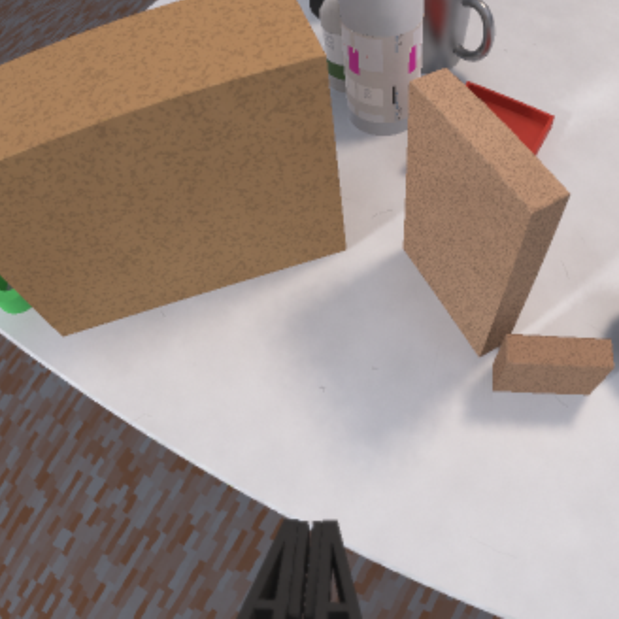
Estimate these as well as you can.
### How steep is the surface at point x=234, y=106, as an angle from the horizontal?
Around 90°

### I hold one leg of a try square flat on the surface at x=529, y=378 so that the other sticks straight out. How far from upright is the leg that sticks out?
Around 90°

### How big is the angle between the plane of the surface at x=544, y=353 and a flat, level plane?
Around 1°

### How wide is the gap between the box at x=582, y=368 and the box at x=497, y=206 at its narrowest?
Around 0.8 centimeters

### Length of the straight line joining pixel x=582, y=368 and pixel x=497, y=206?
Around 11.8 centimeters

